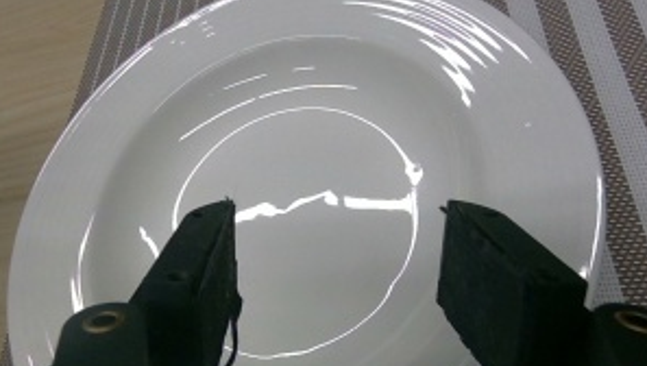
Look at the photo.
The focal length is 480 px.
Need depth of point (x=504, y=116) from the camera. Tell me briefly.
Depth: 16.2 cm.
Could you estimate how far point (x=482, y=140) is from the camera? Answer in a sentence.
The camera is 16.5 cm from point (x=482, y=140).
Report the depth value at point (x=290, y=354). Tell me briefly.
Approximately 16.5 cm.
I'd like the distance from the camera to point (x=269, y=22). Tell me briefly.
Approximately 21.7 cm.
Measure how far point (x=114, y=77) and point (x=290, y=354) are from each other. Tell me briefly.
roughly 15.2 cm
What depth does the camera see point (x=421, y=29) at? Answer in a sentence.
The depth is 18.8 cm.
Based on this photo, what's the distance between point (x=264, y=240) and point (x=269, y=22)? Answer in a sentence.
They're about 9.9 cm apart.
Give me the range from the camera to point (x=114, y=77). Answer in a sentence.
It's 22.1 cm away.
